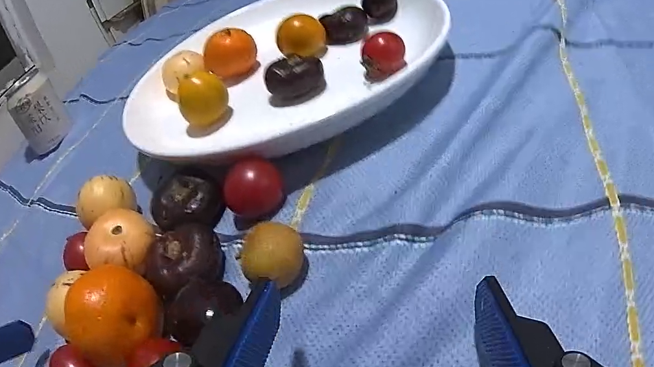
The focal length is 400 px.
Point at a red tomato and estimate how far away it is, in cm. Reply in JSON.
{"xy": [252, 188], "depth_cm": 18.8}
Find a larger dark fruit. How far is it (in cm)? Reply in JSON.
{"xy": [190, 196], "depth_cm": 19.4}
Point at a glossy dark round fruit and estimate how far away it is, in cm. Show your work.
Location: (291, 79)
Opposite edges: (266, 87), (323, 68)
Size in the image = √((323 − 266)² + (87 − 68)²) = 60 px
Actual size ≈ 4.0 cm
Depth = focal length × actual size ÷ size in the image = 400 × 4.0 ÷ 60 = 26.7 cm
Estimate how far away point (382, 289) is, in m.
0.16
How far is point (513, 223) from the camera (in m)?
0.16
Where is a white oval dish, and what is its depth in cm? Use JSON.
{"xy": [349, 109], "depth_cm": 19.4}
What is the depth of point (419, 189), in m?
0.19
